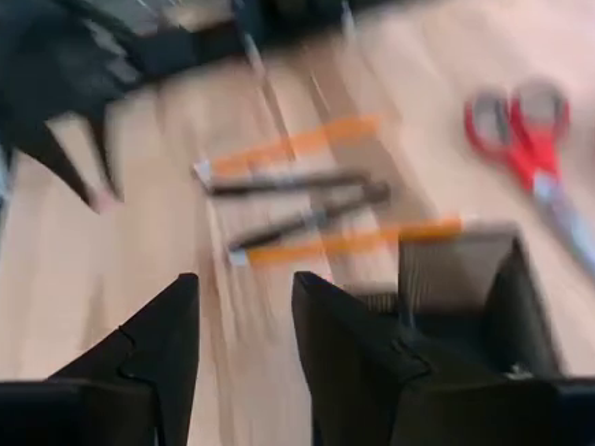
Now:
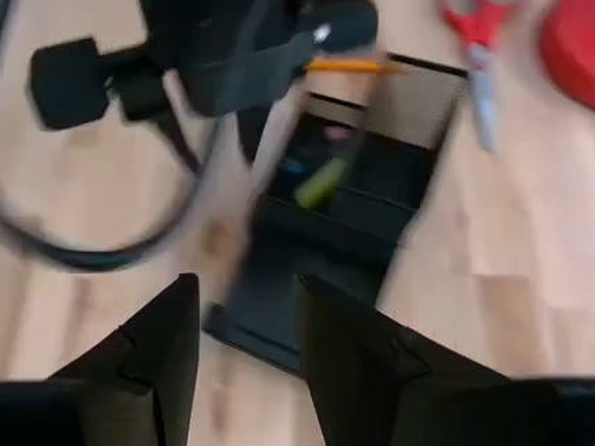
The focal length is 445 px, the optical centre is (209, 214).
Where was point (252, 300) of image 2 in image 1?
out of view
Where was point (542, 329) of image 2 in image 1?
out of view
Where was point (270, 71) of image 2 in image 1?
moved
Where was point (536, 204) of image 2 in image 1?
out of view
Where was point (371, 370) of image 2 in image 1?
on the gripper
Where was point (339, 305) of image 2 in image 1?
on the gripper
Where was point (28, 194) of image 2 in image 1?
out of view
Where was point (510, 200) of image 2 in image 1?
out of view
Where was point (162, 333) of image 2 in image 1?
on the gripper
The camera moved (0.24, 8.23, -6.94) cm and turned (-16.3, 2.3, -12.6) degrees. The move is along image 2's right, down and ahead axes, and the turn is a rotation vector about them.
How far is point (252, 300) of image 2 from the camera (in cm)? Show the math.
Match in image 1: out of view, so can't triangulate
Estimated depth ≈ 33.9 cm
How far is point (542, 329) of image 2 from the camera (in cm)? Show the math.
Match in image 1: out of view, so can't triangulate
Estimated depth ≈ 30.2 cm
